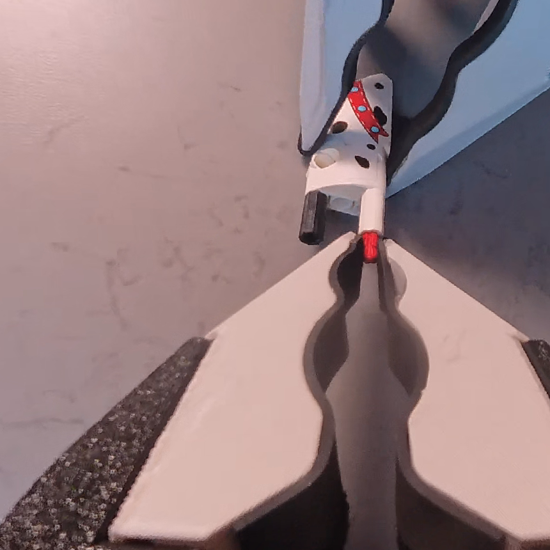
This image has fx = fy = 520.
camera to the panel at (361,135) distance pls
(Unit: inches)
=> 6.6 in
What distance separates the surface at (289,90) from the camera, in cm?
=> 18.1 cm
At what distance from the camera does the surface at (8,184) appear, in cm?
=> 16.5 cm
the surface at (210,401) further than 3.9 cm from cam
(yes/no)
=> Yes
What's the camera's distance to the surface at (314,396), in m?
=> 0.085 m
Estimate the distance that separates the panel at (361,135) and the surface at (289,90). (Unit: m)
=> 0.031 m
